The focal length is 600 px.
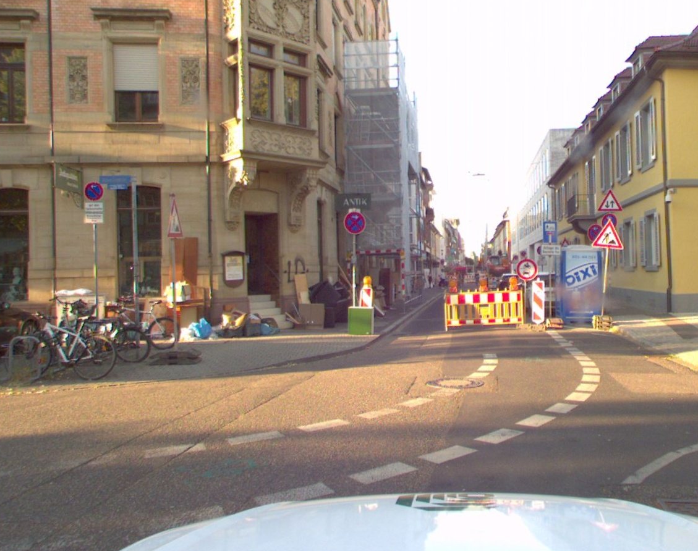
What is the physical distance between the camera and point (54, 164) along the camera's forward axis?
1644cm

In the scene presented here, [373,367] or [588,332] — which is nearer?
[373,367]

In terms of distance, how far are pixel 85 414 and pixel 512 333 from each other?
9.97 meters

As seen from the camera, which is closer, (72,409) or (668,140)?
(72,409)

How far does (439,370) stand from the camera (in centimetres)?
914

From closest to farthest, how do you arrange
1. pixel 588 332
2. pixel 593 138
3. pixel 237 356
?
1. pixel 237 356
2. pixel 588 332
3. pixel 593 138

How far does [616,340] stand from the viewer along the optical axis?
41.6 feet

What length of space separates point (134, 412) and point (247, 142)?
32.1 feet

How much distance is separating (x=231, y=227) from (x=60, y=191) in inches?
168

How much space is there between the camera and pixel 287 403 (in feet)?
24.2

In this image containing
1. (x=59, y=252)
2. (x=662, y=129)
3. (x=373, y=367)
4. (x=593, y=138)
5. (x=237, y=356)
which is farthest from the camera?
(x=593, y=138)

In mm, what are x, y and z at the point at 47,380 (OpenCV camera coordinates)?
(-4606, 1619, 10241)

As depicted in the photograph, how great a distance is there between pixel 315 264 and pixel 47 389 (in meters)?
10.2

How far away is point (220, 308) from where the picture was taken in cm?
1628

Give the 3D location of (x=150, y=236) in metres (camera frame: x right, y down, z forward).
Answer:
(-6.34, -1.29, 20.91)

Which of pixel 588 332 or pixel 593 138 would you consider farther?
pixel 593 138

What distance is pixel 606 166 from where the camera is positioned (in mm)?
26085

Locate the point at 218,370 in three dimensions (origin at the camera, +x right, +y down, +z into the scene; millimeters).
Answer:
(-2071, 1562, 10387)

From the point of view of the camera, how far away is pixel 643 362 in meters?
9.52

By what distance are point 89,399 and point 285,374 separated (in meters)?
2.74

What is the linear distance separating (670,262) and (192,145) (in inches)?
567

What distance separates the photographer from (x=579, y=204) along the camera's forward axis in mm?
32716

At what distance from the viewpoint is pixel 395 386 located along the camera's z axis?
8.06 meters
